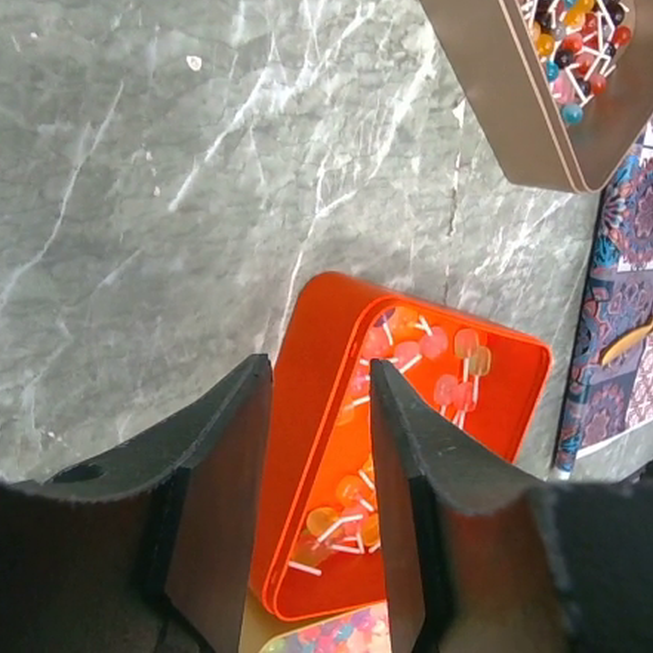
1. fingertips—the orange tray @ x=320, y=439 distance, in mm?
154 mm
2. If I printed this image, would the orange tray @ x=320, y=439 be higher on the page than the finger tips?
no
